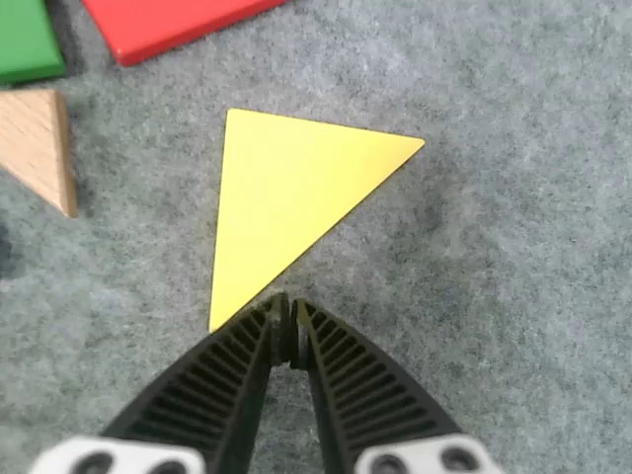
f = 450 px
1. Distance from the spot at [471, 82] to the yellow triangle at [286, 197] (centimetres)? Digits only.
8.4
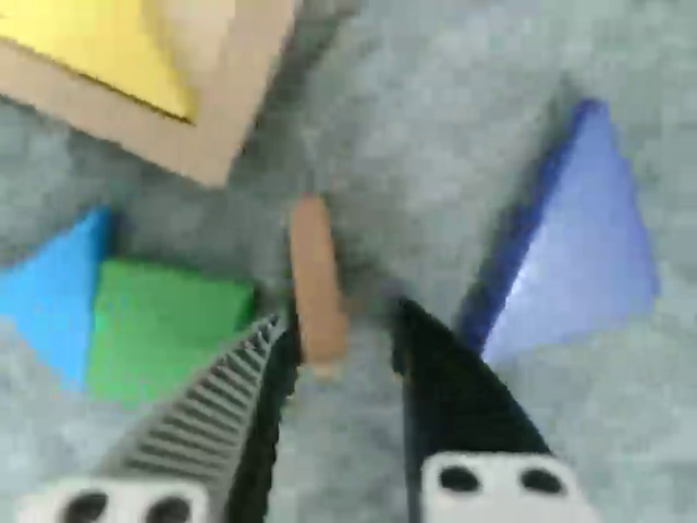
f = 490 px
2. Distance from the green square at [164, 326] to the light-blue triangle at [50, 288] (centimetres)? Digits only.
2.3
